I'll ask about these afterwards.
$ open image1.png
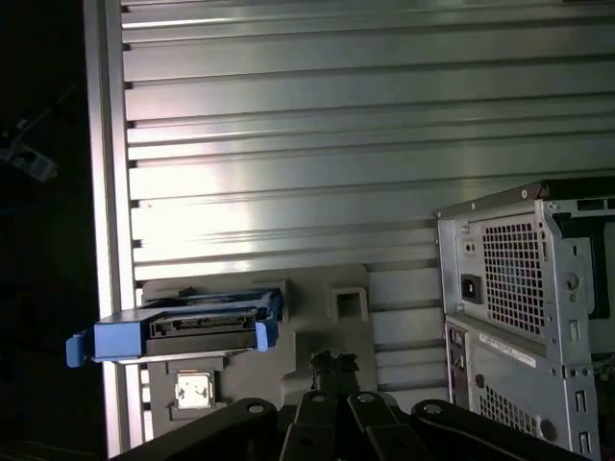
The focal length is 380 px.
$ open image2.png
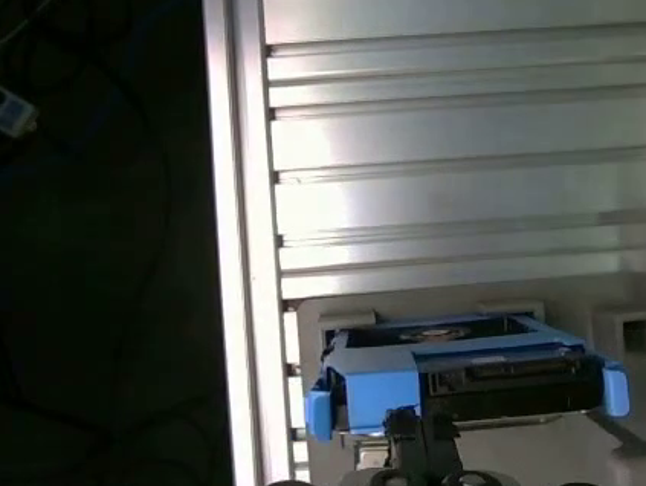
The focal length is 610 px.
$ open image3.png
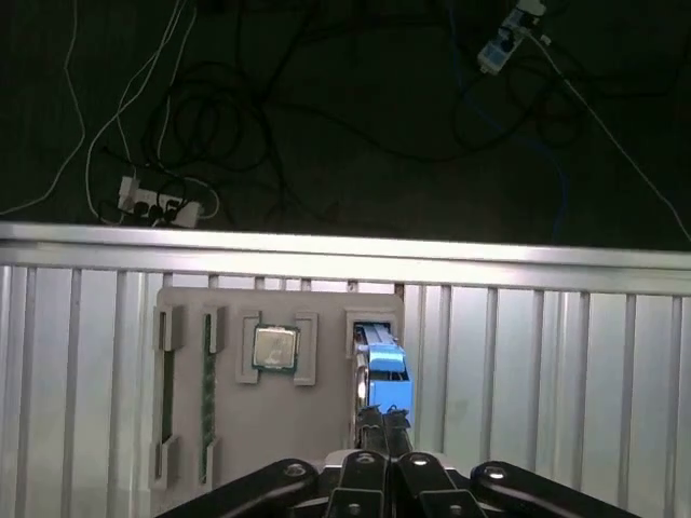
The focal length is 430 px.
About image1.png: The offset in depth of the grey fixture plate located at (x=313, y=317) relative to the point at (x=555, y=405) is sixteen centimetres.
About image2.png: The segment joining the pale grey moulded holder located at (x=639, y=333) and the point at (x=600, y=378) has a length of fifteen centimetres.
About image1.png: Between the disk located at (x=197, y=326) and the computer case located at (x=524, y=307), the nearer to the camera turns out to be the disk.
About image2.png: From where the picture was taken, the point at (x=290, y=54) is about thirty-eight centimetres away.
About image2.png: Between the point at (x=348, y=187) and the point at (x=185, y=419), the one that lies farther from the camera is the point at (x=185, y=419).
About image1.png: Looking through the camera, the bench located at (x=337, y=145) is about thirty-eight centimetres away.
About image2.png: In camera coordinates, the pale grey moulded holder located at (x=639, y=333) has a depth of thirty-four centimetres.
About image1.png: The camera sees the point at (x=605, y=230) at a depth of twenty-two centimetres.
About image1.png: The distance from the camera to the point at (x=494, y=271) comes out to thirty centimetres.
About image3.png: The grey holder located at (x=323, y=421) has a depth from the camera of thirty-five centimetres.
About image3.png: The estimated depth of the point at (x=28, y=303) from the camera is thirty-six centimetres.
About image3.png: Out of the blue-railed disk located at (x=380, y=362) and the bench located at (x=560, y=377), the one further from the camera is the bench.
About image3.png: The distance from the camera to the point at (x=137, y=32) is one hundred twenty centimetres.
